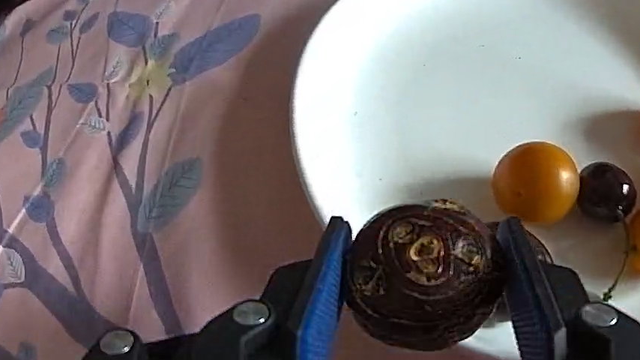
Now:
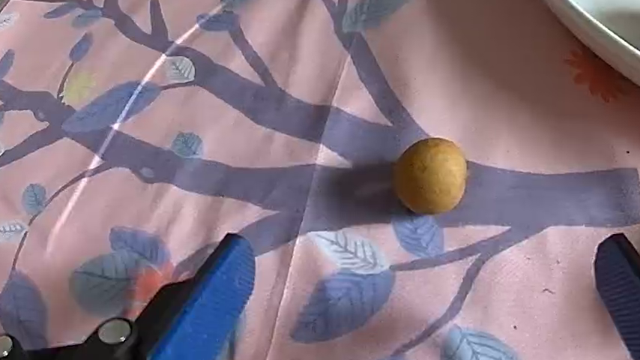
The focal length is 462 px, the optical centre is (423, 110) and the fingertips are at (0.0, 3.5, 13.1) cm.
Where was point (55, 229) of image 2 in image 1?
out of view
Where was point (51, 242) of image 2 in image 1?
out of view
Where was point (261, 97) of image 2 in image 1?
[74, 309]
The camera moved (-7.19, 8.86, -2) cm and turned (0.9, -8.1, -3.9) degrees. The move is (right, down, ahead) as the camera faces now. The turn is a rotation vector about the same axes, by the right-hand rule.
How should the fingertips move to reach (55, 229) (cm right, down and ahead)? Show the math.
In image 1: out of view, so can't triangulate
Depth by eye ≈ 14.1 cm
Right of the camera ≈ -15.2 cm
Down from the camera ≈ 4.9 cm
Offset = (right, down, depth) − fingertips = (-15.2, 4.9, 14.1) − (0.0, 3.5, 13.1) = (-15.2, 1.4, 1.0) cm
Between the fingers? no
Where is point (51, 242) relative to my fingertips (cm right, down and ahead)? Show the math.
In image 1: out of view, so can't triangulate
Depth by eye ≈ 13.7 cm
Right of the camera ≈ -15.2 cm
Down from the camera ≈ 5.4 cm
Offset = (right, down, depth) − fingertips = (-15.2, 5.4, 13.7) − (0.0, 3.5, 13.1) = (-15.2, 1.9, 0.6) cm
Between the fingers? no
